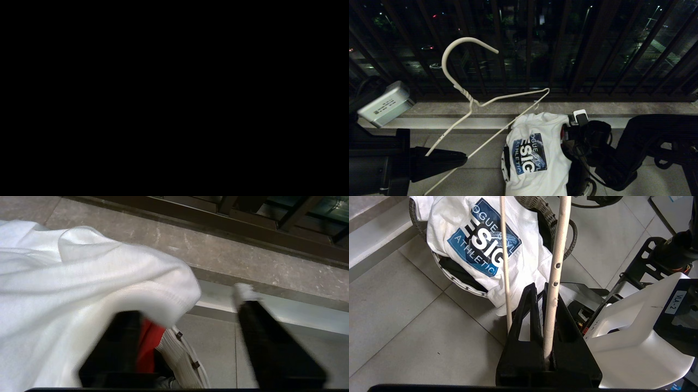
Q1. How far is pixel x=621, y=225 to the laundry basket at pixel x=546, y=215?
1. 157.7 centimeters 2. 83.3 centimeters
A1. 2.

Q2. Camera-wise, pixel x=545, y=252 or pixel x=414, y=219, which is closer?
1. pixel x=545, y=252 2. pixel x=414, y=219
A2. 2.

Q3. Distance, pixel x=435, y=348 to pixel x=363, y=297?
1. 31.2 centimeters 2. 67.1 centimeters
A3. 1.

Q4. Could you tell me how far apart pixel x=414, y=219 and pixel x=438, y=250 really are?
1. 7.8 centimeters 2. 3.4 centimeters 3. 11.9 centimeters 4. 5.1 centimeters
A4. 1.

